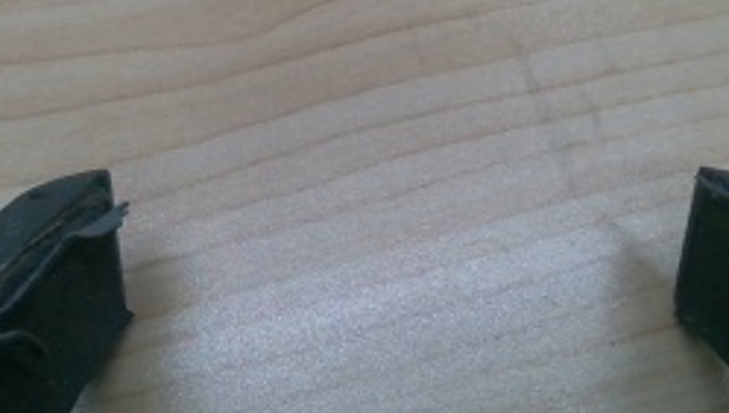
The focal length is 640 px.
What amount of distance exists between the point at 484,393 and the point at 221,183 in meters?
0.055

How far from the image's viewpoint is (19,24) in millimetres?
122

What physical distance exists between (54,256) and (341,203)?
0.050 metres

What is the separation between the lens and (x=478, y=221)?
0.357 feet

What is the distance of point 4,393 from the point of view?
0.063m

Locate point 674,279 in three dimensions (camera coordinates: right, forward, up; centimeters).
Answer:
(5.0, 10.6, -1.2)

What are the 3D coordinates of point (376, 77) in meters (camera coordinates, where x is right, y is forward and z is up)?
(0.002, 0.119, 0.025)

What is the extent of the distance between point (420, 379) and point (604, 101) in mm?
62

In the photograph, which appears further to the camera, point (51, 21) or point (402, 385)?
point (51, 21)

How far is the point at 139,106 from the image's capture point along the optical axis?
11.5 cm

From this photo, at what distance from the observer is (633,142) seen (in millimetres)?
116

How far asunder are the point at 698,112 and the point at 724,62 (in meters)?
0.014

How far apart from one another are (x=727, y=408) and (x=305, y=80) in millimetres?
87

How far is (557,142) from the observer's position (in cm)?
11.5

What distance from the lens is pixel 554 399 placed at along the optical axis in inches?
3.85

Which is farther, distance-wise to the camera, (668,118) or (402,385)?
(668,118)

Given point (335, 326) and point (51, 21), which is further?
point (51, 21)

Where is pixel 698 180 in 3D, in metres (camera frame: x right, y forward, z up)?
(0.044, 0.086, 0.004)

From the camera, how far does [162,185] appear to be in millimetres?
109

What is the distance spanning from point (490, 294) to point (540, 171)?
2.5 cm

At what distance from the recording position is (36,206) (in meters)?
0.076
